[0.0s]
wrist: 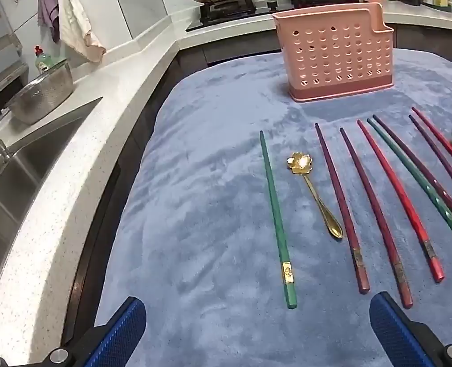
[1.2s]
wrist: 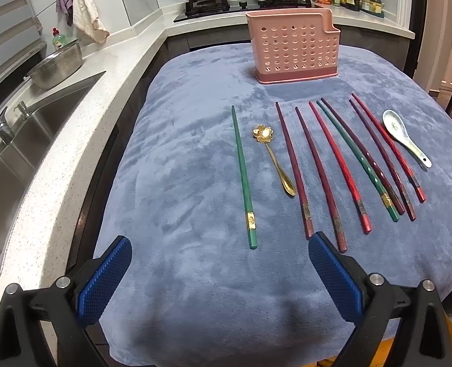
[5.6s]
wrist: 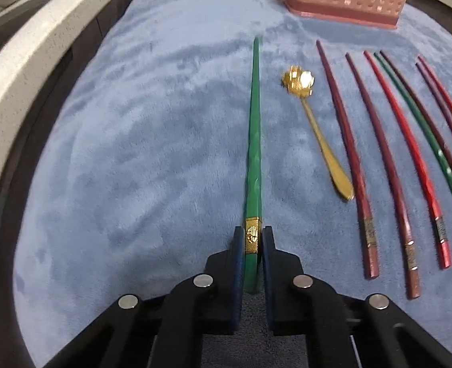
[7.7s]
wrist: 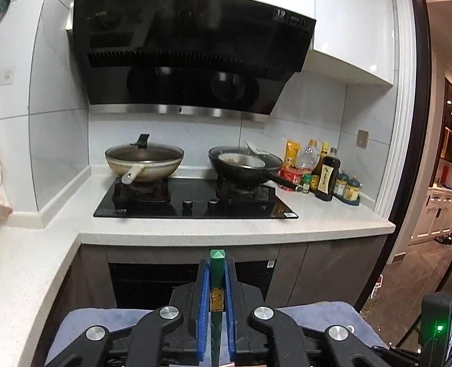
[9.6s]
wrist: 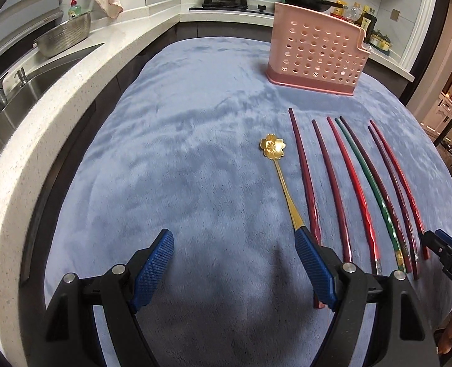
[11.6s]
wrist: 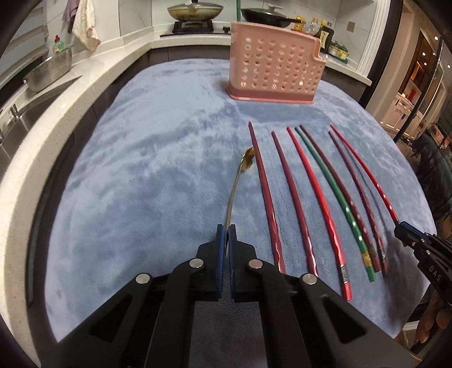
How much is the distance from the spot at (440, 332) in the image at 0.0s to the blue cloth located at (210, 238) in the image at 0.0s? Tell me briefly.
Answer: roughly 225 mm
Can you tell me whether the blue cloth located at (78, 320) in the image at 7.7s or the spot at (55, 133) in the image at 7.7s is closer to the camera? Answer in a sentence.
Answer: The blue cloth located at (78, 320) in the image at 7.7s is closest.
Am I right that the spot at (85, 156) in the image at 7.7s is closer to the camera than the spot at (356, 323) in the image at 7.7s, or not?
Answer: no
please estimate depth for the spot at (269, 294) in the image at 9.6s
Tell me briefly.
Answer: Approximately 126 mm.
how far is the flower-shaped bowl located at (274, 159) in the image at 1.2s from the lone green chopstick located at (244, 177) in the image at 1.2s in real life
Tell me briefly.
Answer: Looks like 49 mm.
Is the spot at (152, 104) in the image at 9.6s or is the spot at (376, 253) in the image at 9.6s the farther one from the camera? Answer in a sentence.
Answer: My answer is the spot at (152, 104) in the image at 9.6s.
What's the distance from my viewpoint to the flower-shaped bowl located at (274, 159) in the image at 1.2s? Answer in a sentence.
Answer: The depth is 278 mm.
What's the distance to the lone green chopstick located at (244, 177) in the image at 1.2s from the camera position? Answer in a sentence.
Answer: It's roughly 264 mm from the lens.
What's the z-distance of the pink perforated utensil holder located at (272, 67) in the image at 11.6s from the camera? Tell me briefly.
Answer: Close to 241 mm.
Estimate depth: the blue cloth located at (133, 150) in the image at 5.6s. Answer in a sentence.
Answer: The camera is 163 mm from the blue cloth located at (133, 150) in the image at 5.6s.
